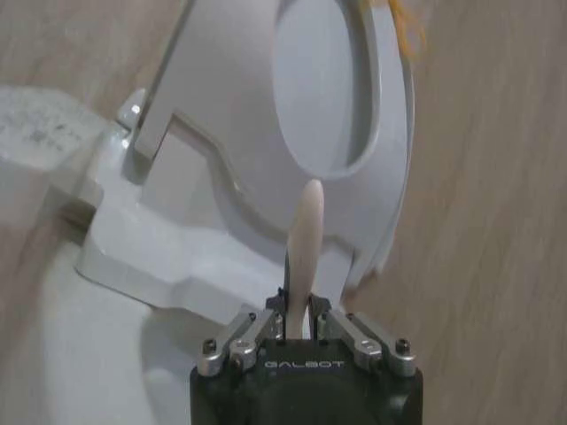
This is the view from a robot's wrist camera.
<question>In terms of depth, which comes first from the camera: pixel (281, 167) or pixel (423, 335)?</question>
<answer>pixel (281, 167)</answer>
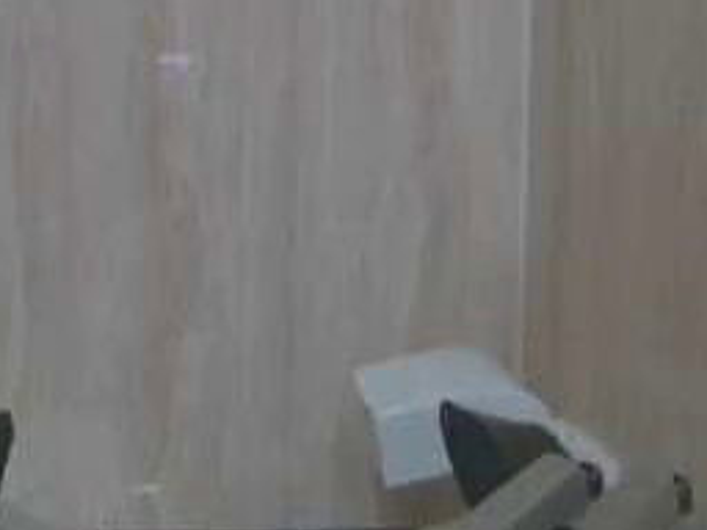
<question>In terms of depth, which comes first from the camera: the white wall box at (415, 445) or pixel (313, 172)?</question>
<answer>the white wall box at (415, 445)</answer>
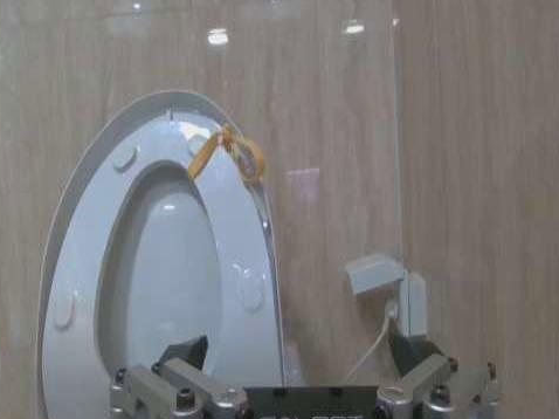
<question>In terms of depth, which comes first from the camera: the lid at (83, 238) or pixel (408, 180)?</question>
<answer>the lid at (83, 238)</answer>
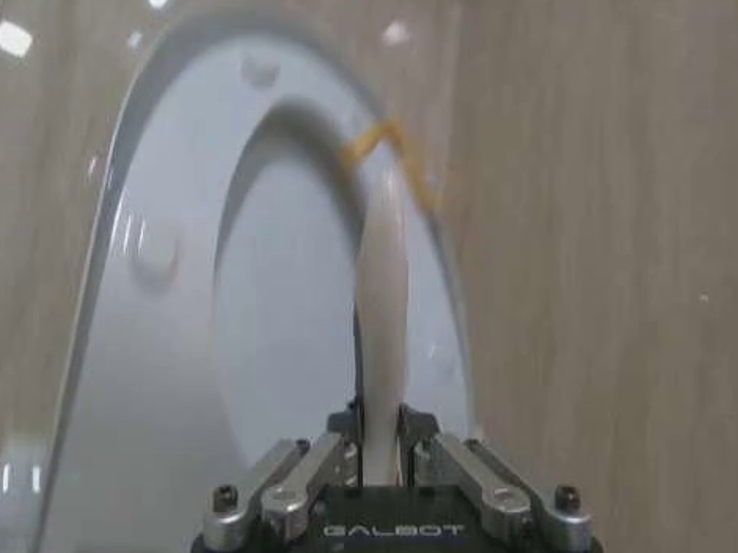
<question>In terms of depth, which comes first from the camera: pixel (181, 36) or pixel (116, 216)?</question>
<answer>pixel (116, 216)</answer>
